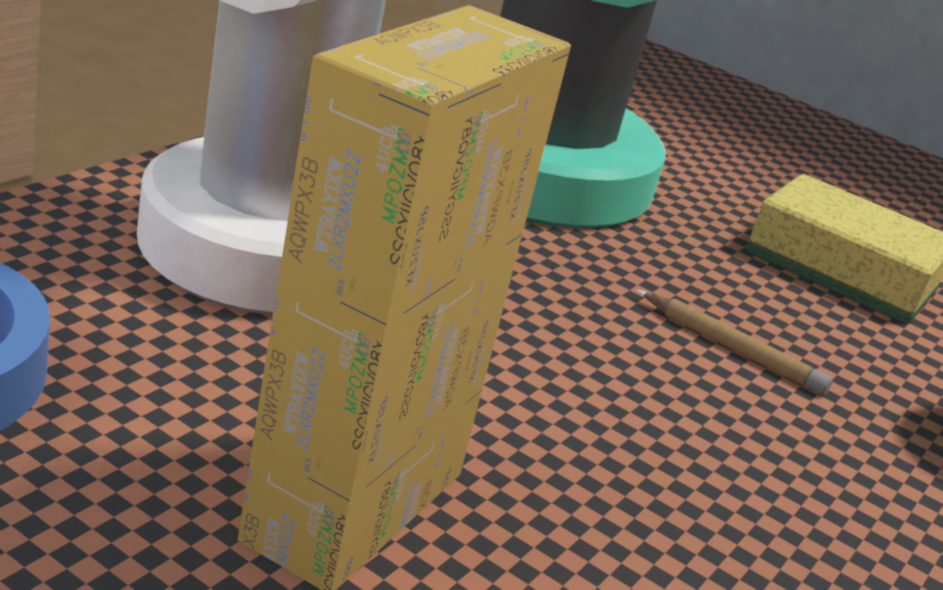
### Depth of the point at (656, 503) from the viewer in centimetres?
48 centimeters.

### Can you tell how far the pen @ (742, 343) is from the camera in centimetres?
59 centimeters.

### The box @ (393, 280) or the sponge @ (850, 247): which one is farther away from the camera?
The sponge.

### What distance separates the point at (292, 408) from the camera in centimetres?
38 centimeters.

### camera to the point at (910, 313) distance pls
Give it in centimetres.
66 centimeters.

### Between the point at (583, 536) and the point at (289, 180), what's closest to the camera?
The point at (583, 536).

